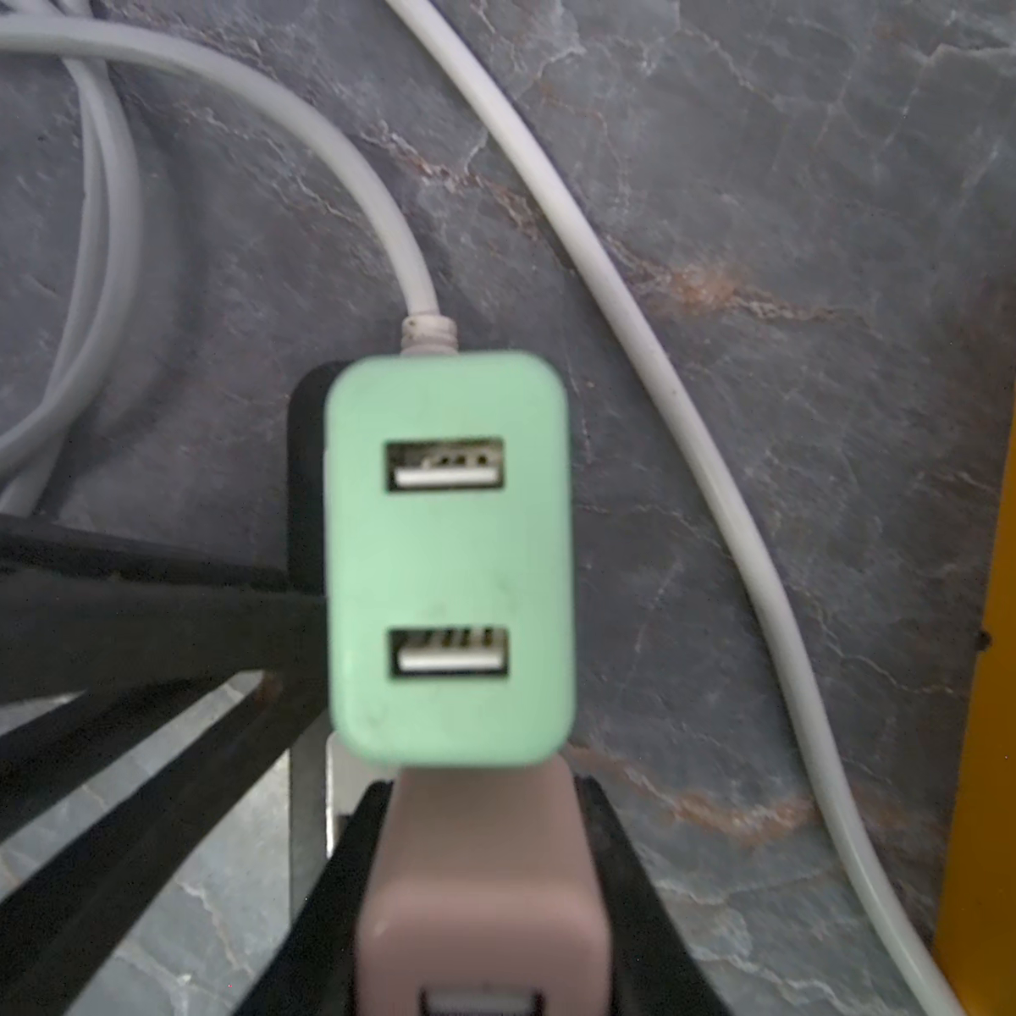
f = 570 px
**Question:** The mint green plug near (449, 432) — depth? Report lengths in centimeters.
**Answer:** 5.8 centimeters

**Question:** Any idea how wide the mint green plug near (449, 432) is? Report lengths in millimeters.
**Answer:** 25 millimeters

